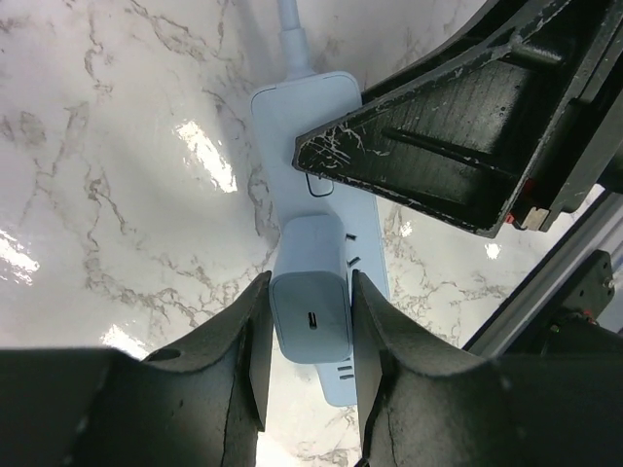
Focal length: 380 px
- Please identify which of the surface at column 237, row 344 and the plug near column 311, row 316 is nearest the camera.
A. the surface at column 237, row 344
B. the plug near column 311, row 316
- A
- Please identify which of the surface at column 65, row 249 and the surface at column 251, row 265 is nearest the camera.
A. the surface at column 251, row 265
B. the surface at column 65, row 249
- B
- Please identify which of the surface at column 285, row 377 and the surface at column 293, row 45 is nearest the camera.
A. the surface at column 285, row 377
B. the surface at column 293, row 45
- B
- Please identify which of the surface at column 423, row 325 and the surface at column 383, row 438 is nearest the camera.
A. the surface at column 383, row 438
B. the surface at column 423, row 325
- A
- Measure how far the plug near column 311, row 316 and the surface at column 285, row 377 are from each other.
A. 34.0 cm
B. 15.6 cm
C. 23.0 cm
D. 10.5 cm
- D
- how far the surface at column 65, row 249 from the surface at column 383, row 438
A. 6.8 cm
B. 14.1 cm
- B
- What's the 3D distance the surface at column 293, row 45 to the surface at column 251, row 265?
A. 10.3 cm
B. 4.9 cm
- A
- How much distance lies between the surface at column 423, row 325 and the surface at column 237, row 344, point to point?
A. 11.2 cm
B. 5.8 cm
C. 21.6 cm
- C
